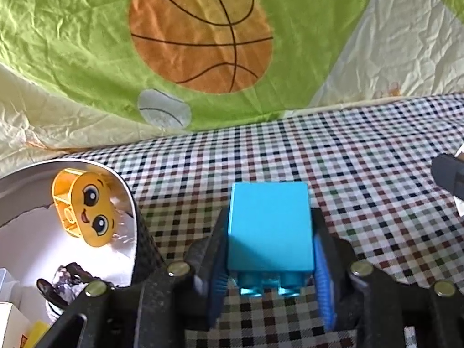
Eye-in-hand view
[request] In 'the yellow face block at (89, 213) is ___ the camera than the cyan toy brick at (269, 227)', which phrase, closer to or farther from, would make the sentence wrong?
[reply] closer to
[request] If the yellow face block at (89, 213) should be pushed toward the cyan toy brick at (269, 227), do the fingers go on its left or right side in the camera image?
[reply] left
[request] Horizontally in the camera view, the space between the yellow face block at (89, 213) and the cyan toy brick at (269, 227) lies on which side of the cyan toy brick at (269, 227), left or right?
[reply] left
